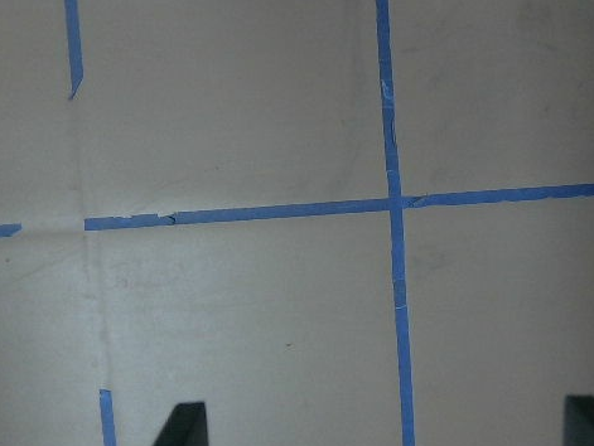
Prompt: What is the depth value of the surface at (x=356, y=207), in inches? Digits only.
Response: 18.4

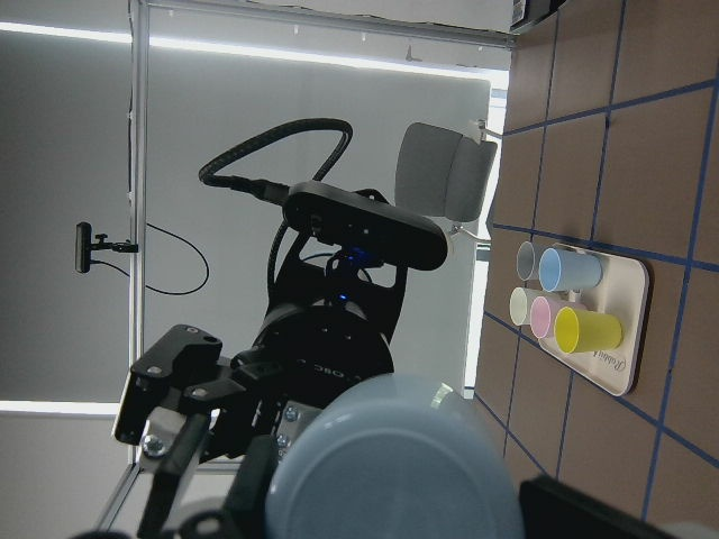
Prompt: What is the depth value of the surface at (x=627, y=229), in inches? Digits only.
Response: 33.6

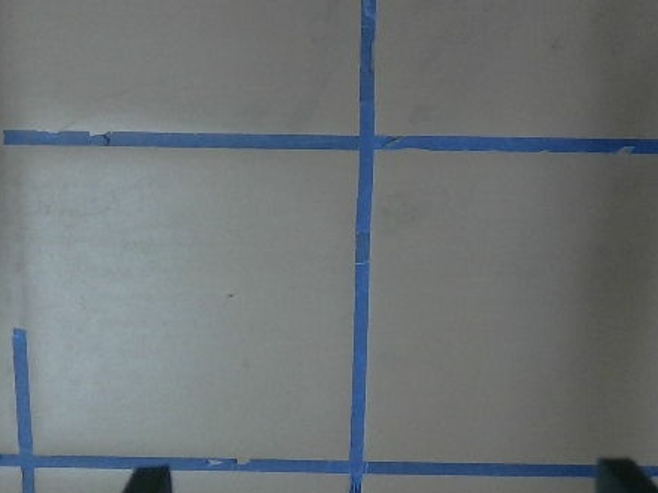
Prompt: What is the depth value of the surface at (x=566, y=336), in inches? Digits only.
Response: 19.7

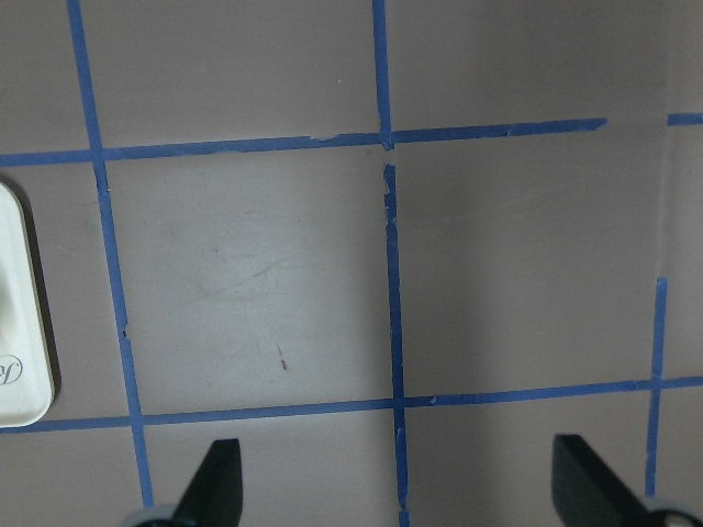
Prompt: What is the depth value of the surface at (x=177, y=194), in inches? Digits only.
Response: 16.9

